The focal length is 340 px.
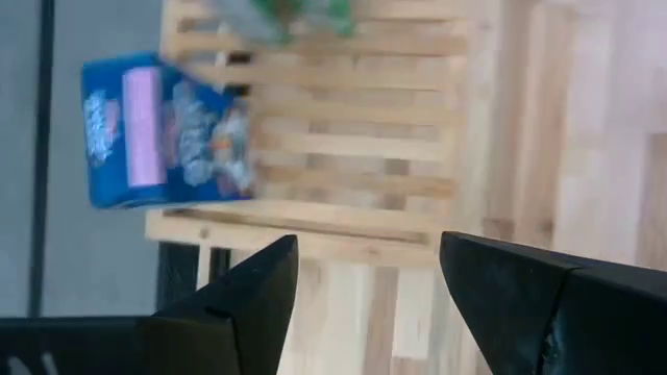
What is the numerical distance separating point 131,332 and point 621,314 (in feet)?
0.20

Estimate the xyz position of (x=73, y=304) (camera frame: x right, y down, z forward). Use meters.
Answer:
(-1.002, 0.432, 1.270)

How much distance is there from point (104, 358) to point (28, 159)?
1817mm

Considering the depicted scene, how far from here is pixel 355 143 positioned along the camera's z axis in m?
0.35

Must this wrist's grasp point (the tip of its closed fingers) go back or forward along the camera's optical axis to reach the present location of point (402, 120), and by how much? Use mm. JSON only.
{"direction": "forward", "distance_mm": 237}

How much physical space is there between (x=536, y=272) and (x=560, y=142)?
0.41 metres

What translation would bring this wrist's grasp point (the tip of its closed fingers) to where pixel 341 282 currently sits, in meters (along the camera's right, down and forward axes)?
(-0.003, 0.109, 0.361)

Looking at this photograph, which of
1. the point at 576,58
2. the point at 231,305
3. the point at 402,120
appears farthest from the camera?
the point at 576,58

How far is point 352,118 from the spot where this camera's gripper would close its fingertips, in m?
0.26

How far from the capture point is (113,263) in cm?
125.3

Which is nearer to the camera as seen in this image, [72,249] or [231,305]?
[231,305]

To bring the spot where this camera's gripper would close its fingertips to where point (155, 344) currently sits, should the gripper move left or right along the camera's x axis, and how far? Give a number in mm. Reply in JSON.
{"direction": "left", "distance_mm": 32}

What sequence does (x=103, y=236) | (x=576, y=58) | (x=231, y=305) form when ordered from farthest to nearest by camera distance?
(x=103, y=236)
(x=576, y=58)
(x=231, y=305)

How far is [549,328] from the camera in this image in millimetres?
59

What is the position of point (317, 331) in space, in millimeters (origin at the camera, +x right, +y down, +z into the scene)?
(-27, 195, 466)

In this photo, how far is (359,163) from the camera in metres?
0.35

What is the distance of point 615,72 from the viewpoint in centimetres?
38.4

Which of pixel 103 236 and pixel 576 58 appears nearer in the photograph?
pixel 576 58

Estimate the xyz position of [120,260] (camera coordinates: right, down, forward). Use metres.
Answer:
(-0.806, 0.260, 1.247)

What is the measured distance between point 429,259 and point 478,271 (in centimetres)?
21.3

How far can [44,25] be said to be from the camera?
142.0 cm

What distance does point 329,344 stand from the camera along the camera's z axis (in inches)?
18.30

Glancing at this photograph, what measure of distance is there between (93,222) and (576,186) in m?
1.52

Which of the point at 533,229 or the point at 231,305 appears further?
the point at 533,229

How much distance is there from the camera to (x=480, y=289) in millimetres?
80

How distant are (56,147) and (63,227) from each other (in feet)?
1.09

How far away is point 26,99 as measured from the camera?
54.85 inches
